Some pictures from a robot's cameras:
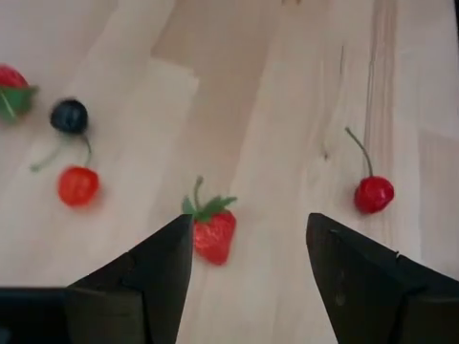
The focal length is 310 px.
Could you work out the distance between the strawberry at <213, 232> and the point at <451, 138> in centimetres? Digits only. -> 23
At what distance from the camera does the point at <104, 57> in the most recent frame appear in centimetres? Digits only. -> 25
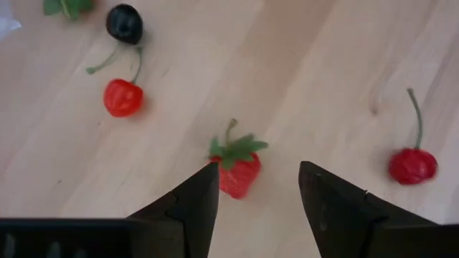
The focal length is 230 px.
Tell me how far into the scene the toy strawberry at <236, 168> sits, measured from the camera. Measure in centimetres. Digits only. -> 13
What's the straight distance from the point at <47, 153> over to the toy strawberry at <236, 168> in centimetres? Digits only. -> 13
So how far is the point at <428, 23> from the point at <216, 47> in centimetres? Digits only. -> 17
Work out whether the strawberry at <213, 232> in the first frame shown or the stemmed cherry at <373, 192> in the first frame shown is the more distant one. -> stemmed cherry
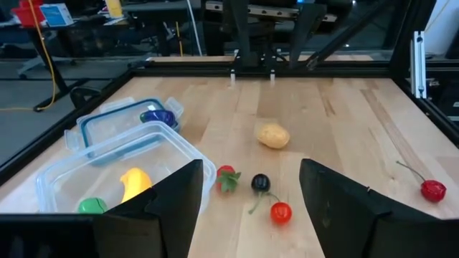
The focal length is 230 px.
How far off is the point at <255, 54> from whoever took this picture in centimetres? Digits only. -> 62
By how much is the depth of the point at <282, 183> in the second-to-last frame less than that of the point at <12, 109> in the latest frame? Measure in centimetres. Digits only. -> 213
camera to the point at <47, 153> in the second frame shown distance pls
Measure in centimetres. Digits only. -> 16
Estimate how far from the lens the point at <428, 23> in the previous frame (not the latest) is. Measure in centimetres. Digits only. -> 18
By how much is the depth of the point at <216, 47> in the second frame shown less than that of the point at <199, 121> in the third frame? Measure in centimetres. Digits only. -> 30
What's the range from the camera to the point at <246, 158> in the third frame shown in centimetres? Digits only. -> 38
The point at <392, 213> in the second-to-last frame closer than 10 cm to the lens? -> Yes
